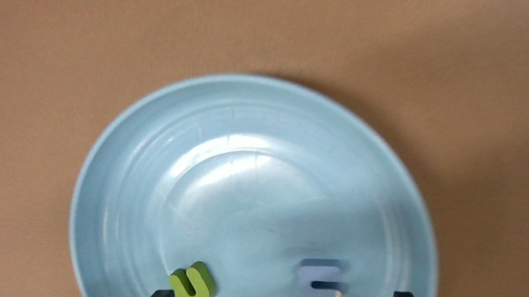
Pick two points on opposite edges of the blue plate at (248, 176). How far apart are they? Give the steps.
Real size ≈ 19.5 cm
Opposite edges: (70, 235), (432, 235)
Apparent size = 432 - 70 = 362 px
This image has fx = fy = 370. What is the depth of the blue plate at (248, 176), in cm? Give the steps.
Depth = focal length × real size / apparent size = 370 × 19.5 / 362 = 19.9 cm
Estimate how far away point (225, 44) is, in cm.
19.6
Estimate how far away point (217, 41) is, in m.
0.196
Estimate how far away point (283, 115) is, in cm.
18.9
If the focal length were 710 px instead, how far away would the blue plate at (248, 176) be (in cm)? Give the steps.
Depth = focal length × real size / apparent size = 710 × 19.5 / 362 = 38.2 cm
